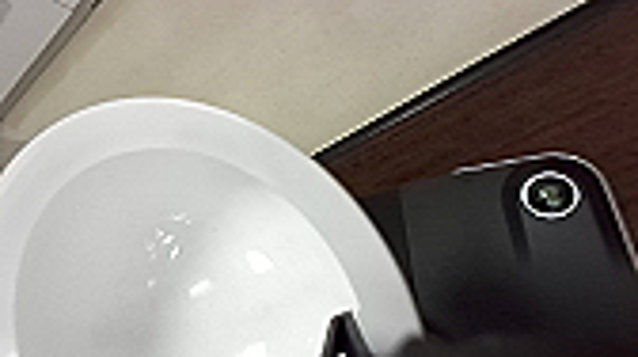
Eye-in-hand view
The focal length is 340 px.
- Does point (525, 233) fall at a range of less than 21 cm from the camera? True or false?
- False.
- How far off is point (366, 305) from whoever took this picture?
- Approx. 13.3 cm.
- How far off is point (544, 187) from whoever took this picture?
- Approx. 39.3 cm.
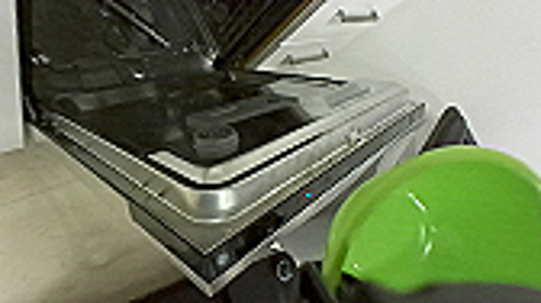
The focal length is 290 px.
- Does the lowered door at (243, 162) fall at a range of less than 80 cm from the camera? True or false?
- True.
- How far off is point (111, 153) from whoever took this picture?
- Approx. 38.8 cm.
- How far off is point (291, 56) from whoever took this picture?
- Approx. 105.5 cm.
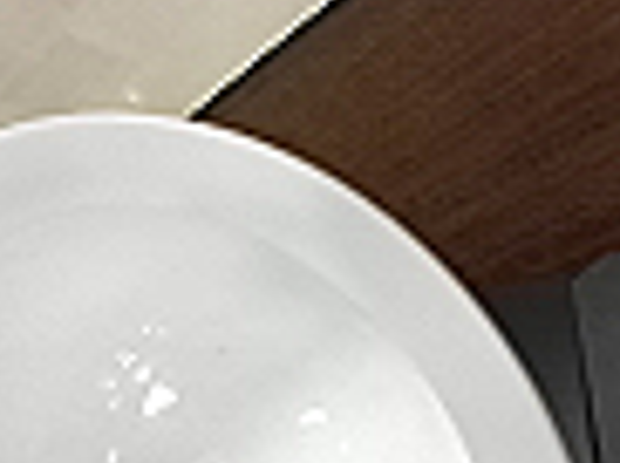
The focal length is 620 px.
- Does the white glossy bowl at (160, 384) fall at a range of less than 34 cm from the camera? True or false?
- True.
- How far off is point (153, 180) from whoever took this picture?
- Approx. 16.0 cm.
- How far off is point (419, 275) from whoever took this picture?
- Approx. 13.9 cm.
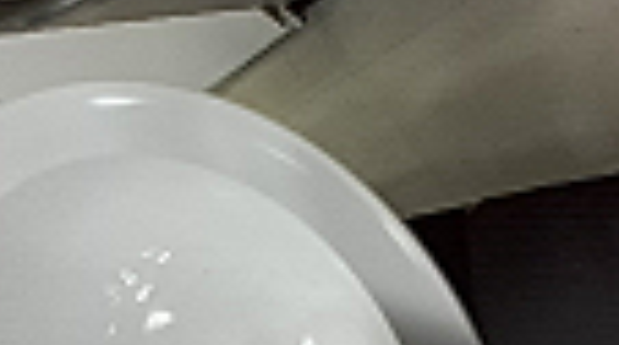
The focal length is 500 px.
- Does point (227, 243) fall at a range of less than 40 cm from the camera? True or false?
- True.
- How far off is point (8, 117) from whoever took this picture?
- Approx. 19.6 cm.
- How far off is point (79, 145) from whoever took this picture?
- Approx. 19.2 cm.
